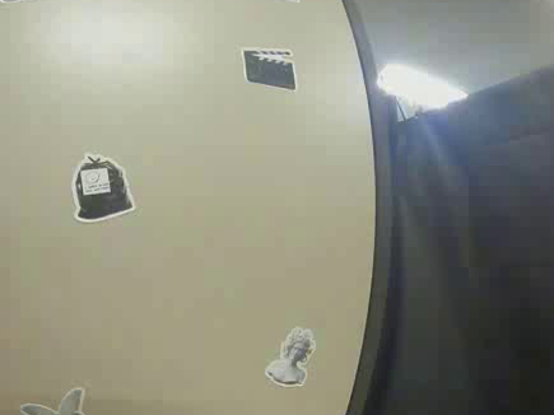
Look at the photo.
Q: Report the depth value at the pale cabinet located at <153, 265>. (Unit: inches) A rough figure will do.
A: Around 11 inches.
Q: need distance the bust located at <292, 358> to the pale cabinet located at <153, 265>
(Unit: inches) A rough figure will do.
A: They're about 5 inches apart.
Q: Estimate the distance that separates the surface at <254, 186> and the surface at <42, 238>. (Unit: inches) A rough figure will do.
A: Just about 6 inches.
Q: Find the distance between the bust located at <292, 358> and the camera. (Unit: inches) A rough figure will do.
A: 12 inches from the camera.
